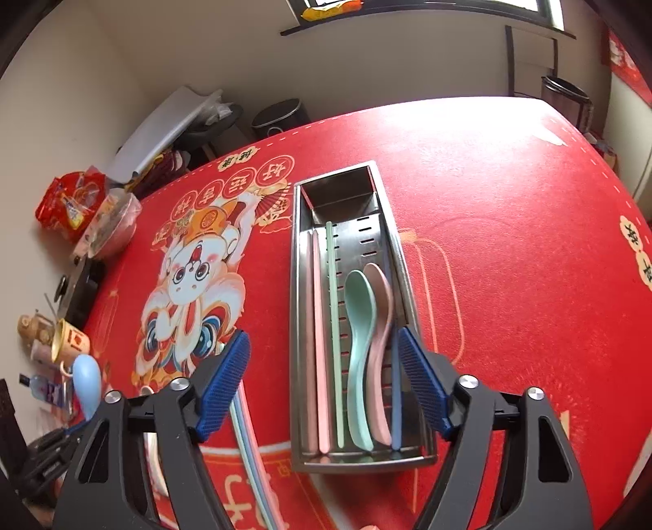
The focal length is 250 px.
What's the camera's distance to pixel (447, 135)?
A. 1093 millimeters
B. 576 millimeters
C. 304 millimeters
C
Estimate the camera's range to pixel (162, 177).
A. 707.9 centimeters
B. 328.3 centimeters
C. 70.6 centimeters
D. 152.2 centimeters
C
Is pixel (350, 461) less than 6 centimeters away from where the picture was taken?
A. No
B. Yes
A
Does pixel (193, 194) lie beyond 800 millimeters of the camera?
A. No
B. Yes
A
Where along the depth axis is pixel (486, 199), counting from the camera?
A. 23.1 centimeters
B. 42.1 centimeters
A
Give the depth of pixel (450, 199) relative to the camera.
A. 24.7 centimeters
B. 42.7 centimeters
A
